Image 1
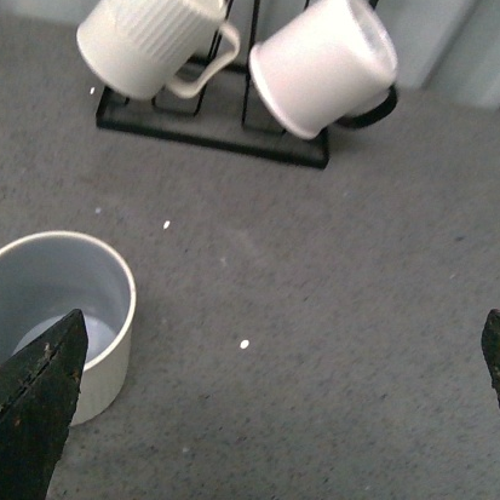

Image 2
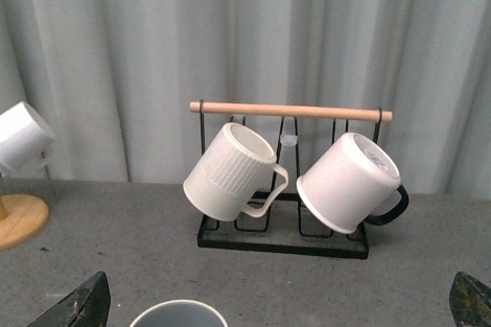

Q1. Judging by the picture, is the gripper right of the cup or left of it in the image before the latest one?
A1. right

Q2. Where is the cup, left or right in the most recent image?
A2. right

